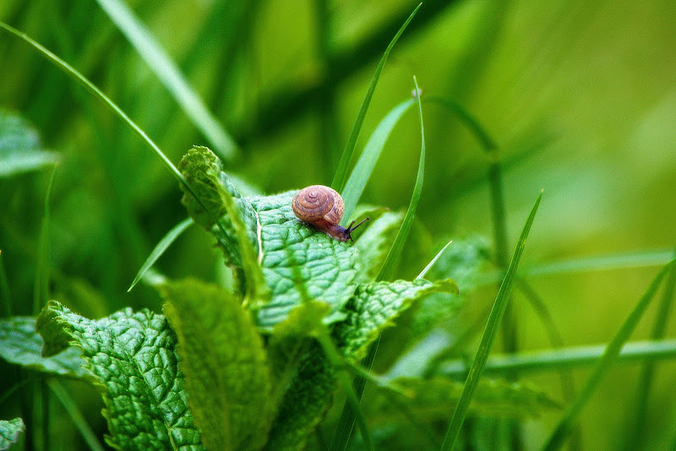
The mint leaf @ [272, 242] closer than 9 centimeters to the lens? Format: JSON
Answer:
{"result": false}
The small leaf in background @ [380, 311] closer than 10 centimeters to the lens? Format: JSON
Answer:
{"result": false}
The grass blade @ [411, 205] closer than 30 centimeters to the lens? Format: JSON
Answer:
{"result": true}
